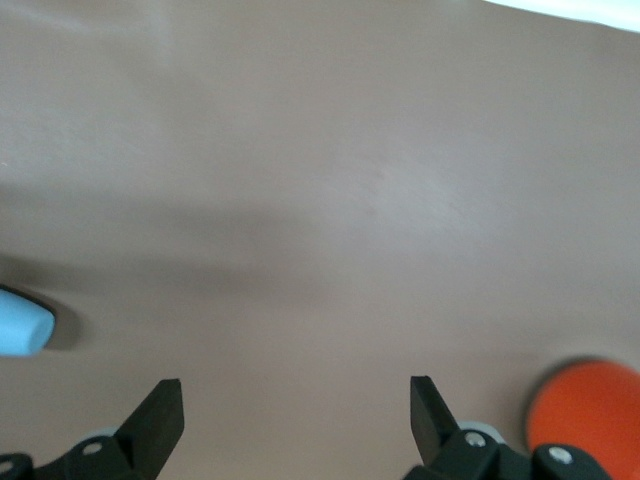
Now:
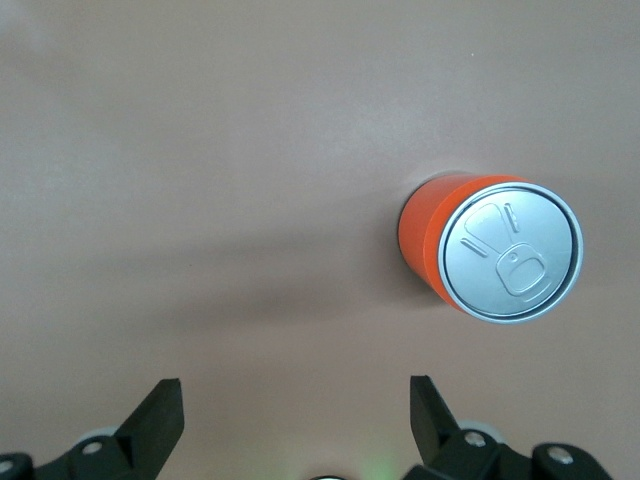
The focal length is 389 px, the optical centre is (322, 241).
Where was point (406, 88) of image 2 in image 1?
[586, 251]
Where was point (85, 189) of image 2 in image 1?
[162, 253]
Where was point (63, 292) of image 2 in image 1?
[86, 370]
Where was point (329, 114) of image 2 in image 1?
[491, 254]
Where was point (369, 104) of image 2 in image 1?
[539, 256]
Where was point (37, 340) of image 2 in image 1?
[27, 422]
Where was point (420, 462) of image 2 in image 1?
on the gripper
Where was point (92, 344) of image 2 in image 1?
hidden
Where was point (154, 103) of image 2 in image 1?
[288, 178]
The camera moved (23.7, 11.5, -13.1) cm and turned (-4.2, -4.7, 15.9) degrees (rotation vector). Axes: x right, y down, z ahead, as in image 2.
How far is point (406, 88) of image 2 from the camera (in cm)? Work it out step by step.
Match in image 1: (586, 251)
Lens distortion: small
With the camera's turn undone = (586, 251) rotated by (4.2, 4.7, -15.9) degrees = (625, 140)
Shift in x = 625 - 406 = 219 px
Pixels from centre = 625 - 322 = 303 px
Depth = (focal length × move right - pixels from centre × move ahead) / shift = (389 × 23.7 - 303 × (-13.1)) / 219 = (9219.3 - (-3969.3)) / 219 = 13188.6 / 219 = 60.2 cm
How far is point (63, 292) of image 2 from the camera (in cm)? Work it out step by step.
Match in image 1: (86, 370)
Lens distortion: small
With the camera's turn undone = (86, 370) rotated by (4.2, 4.7, -15.9) degrees = (170, 386)
Shift in x = 170 - 63 = 107 px
Pixels from centre = 170 - 322 = -152 px
Depth = (focal length × move right - pixels from centre × move ahead) / shift = (389 × 23.7 - (-152) × (-13.1)) / 107 = (9219.3 - 1991.2) / 107 = 7228.1 / 107 = 67.6 cm
